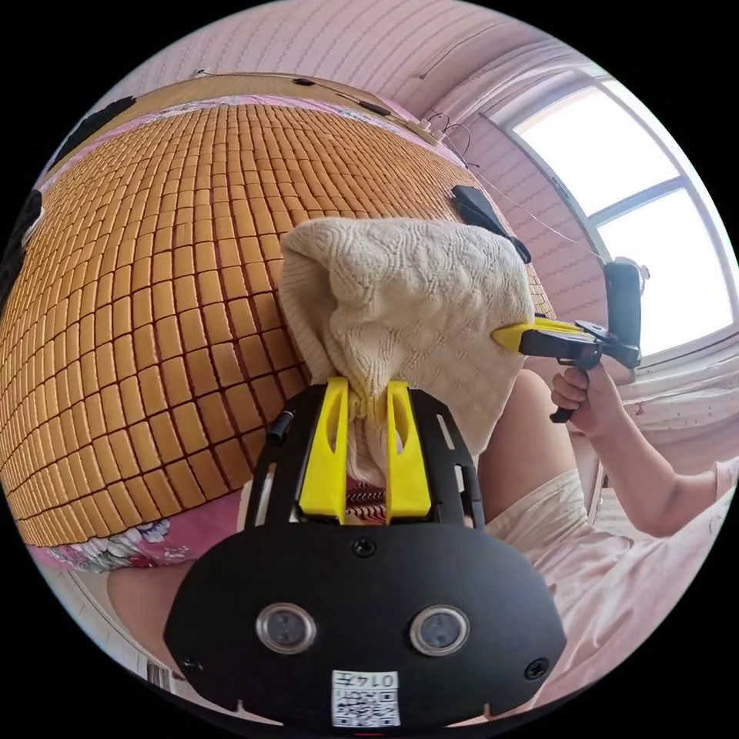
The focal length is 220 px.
pixel (351, 195) vs pixel (185, 346) farther: Pixel (351, 195)
pixel (204, 357) depth value: 14.9 cm
farther object (pixel (311, 462) | pixel (196, 489)): Pixel (196, 489)
measured distance pixel (351, 195) to pixel (526, 496): 53.3 cm
